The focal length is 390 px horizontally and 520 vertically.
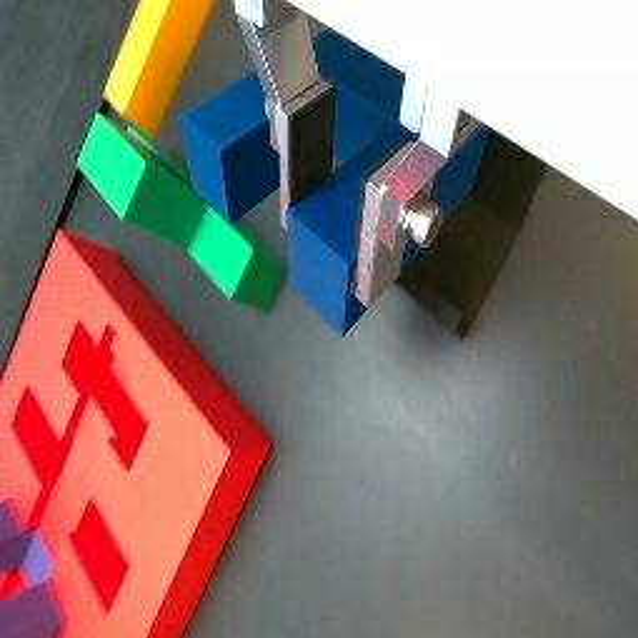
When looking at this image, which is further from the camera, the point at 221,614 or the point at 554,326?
the point at 221,614

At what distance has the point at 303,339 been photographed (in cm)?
28.6

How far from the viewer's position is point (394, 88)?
0.661 ft

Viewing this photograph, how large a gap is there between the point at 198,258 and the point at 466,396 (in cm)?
19.0

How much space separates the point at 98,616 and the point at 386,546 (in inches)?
8.07

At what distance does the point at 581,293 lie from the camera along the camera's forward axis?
0.217 m

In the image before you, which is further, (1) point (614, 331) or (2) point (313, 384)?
(2) point (313, 384)

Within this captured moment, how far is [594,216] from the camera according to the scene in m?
0.219

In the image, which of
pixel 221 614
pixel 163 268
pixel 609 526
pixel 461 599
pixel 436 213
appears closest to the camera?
pixel 436 213

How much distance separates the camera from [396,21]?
0.075 meters

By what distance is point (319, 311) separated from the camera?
16.6 centimetres

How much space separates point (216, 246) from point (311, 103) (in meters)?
0.150

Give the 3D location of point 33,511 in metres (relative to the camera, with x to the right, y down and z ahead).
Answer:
(-0.233, 0.118, 0.312)

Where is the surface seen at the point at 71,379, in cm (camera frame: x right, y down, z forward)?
(-20.1, 3.7, 31.2)

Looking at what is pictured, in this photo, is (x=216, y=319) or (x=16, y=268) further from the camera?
(x=16, y=268)

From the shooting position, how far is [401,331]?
0.257 metres

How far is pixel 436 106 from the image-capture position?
0.102m

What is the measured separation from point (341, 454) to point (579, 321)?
15.3cm

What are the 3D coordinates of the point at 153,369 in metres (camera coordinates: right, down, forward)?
(-0.115, 0.026, 0.271)

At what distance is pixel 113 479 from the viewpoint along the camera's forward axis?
27.7 cm

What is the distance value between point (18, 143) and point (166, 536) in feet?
1.115

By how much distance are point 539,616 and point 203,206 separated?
277 millimetres

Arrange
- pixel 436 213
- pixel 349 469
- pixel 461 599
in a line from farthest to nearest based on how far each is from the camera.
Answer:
pixel 349 469, pixel 461 599, pixel 436 213
